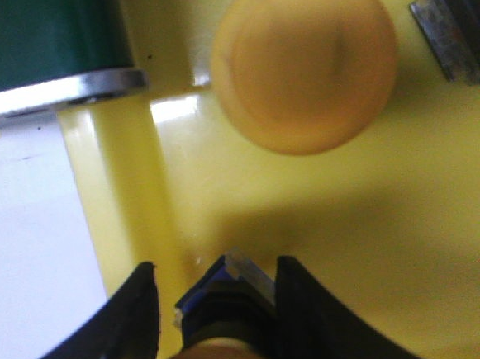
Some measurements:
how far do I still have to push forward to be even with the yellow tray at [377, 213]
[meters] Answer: 0.055 m
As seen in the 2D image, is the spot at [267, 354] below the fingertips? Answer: Yes
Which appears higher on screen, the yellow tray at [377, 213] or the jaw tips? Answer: The yellow tray at [377, 213]
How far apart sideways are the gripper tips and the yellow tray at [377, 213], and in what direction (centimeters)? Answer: Right by 6.4 cm
